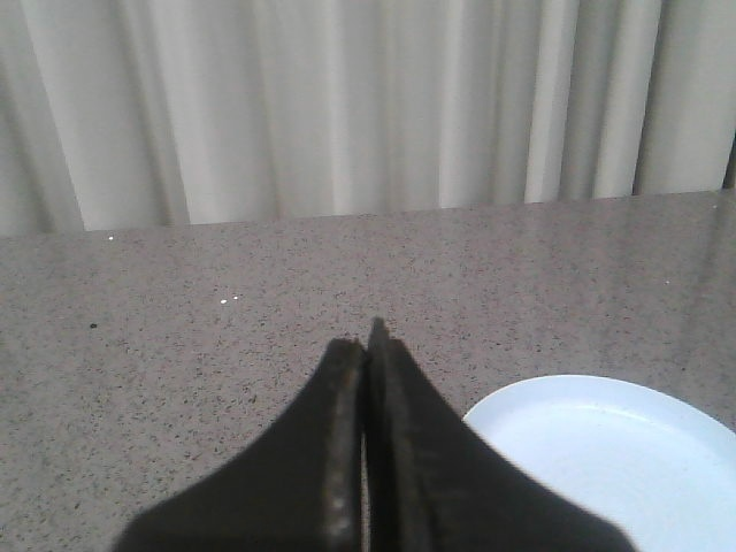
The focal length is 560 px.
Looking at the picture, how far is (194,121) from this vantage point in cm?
64.5

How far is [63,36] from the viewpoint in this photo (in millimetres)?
597

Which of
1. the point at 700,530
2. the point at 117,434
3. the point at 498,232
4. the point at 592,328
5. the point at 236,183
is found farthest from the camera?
the point at 236,183

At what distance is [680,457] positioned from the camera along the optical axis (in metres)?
0.347

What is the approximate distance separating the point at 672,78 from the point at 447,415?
0.717 metres

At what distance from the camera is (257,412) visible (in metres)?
0.406

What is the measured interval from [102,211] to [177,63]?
20.5cm

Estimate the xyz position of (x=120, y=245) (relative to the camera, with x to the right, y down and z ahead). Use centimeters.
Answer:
(-29.0, -0.6, 66.2)

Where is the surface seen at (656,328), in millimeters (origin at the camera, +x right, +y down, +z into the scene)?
(235, 64, 466)

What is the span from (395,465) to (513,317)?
430mm

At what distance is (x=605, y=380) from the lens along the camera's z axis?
38.6 centimetres

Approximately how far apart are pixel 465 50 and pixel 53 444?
53.4cm

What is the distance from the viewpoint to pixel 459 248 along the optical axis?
2.007 feet

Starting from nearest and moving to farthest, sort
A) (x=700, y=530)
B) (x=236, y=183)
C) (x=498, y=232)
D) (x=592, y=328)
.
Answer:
1. (x=700, y=530)
2. (x=592, y=328)
3. (x=498, y=232)
4. (x=236, y=183)

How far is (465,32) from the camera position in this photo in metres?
0.617

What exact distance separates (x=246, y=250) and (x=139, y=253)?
4.78 inches

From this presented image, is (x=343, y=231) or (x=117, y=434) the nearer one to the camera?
(x=117, y=434)

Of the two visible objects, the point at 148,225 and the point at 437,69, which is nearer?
the point at 437,69

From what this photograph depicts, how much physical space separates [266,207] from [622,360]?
17.84 inches

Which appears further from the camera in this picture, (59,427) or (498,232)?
(498,232)

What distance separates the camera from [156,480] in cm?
35.8

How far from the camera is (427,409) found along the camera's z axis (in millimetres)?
88

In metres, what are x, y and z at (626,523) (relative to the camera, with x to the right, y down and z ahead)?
(0.142, 0.151, 0.314)
